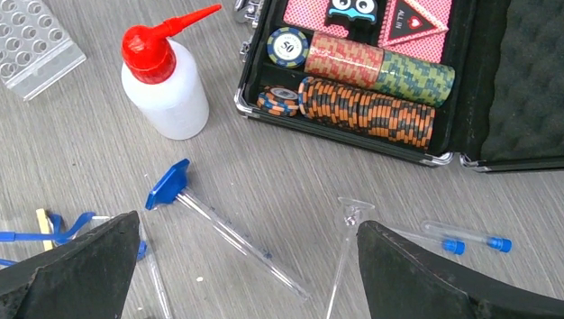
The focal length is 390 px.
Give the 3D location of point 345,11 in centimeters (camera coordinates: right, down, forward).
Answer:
(6.0, -14.1, 38.6)

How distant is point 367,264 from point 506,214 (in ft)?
1.057

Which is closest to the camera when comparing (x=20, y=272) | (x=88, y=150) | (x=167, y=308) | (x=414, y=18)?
(x=20, y=272)

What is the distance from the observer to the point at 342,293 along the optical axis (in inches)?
14.46

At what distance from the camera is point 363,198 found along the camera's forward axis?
0.388 metres

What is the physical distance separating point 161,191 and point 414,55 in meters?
0.283

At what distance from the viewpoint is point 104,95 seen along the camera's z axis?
1.285 feet

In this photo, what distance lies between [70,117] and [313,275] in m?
0.289

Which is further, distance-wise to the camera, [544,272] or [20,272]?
[544,272]

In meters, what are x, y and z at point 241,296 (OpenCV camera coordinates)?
(-0.038, 0.130, 0.359)

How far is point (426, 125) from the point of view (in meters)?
0.360

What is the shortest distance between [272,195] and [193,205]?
78 millimetres

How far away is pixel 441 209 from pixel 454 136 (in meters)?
0.074

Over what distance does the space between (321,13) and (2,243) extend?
15.27 inches

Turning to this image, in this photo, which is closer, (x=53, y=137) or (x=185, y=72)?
(x=185, y=72)

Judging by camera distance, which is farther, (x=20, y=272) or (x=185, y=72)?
(x=185, y=72)

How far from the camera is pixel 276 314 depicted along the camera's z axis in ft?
1.176

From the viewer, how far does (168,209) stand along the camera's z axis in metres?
0.372

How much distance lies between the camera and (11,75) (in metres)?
0.356

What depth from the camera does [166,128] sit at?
345 mm

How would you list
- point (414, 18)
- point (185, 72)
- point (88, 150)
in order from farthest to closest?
point (414, 18) → point (88, 150) → point (185, 72)

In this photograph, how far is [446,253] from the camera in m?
0.382

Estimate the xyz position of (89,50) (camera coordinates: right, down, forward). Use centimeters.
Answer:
(-20.2, -11.4, 40.1)
